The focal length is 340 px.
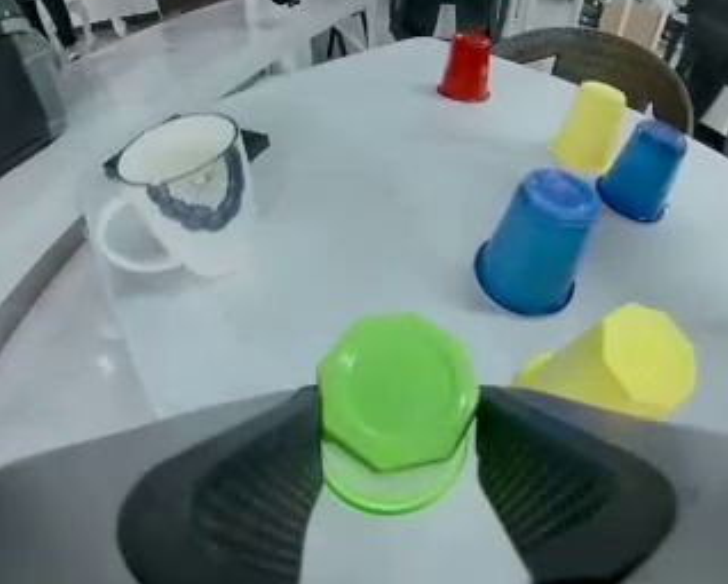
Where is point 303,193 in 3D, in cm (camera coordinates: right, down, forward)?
(-5.4, -8.5, 29.2)

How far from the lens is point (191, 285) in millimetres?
240

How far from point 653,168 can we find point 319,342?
30.4 cm

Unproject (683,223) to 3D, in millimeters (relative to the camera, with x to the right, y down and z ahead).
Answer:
(308, -52, 250)

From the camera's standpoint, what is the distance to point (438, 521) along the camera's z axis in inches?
6.11

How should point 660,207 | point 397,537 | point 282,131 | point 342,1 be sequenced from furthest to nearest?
1. point 342,1
2. point 282,131
3. point 660,207
4. point 397,537

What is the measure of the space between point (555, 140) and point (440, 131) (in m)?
0.13

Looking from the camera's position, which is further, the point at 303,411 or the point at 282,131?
the point at 282,131

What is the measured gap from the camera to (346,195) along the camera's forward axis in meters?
0.29

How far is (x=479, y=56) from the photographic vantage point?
344 millimetres

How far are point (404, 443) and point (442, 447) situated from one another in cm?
1.1

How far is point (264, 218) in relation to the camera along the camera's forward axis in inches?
10.90

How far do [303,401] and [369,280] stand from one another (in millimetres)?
149

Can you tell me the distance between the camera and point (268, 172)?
1.021 feet

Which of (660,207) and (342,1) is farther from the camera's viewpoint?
(342,1)

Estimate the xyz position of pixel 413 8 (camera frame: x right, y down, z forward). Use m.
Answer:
(0.192, -1.208, 1.156)

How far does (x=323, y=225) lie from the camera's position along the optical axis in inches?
10.62

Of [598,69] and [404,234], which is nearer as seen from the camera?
[404,234]

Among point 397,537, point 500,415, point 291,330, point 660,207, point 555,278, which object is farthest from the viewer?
point 660,207

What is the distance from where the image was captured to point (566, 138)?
298 mm

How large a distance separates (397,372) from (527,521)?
2.08 inches

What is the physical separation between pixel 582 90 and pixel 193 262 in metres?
0.38

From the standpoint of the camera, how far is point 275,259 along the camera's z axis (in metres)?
0.25
